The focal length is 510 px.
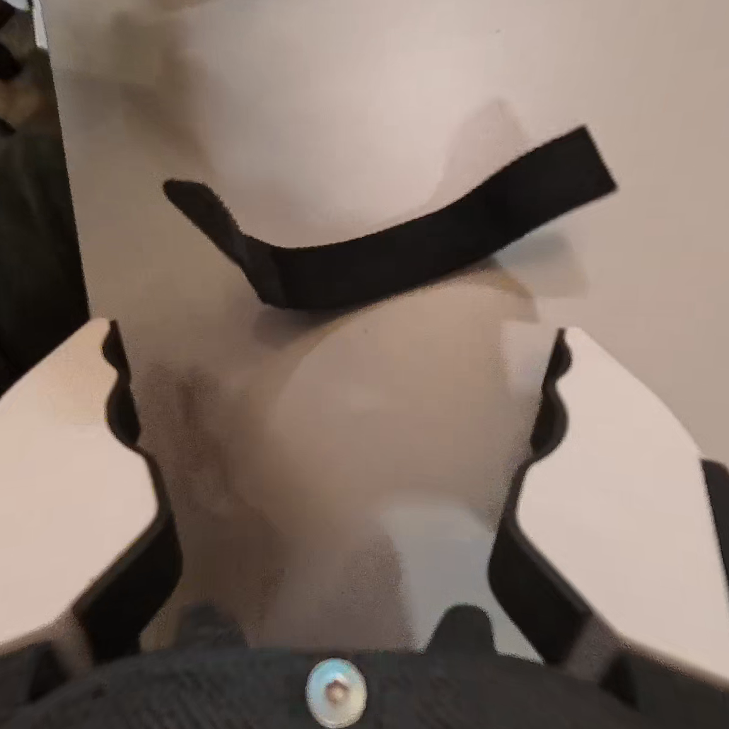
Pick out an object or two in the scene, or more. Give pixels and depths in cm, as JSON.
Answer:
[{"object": "pale grey table", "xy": [716, 64], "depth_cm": 16.5}, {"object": "black fabric strap", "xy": [395, 241], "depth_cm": 15.9}]

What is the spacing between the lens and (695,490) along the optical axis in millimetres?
83

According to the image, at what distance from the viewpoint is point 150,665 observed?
5.2 centimetres

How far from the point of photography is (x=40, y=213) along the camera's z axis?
9.82 inches

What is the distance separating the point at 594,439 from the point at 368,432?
0.073 metres

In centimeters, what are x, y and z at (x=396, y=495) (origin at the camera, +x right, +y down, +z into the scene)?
(0.8, 3.7, 14.8)

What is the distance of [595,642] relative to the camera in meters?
0.064

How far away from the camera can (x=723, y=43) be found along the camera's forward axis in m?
0.166

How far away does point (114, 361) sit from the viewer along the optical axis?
0.369 feet

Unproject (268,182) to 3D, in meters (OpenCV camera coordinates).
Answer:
(-0.034, -0.062, 0.169)

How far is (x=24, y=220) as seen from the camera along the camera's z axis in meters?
0.248

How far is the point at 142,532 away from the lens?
0.069 meters
